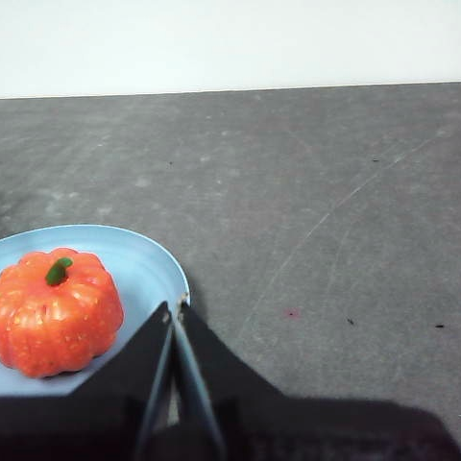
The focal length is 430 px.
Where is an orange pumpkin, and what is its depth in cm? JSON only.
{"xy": [54, 312], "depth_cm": 23.5}
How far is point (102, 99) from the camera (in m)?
0.760
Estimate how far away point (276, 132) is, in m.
0.560
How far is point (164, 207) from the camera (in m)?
0.427
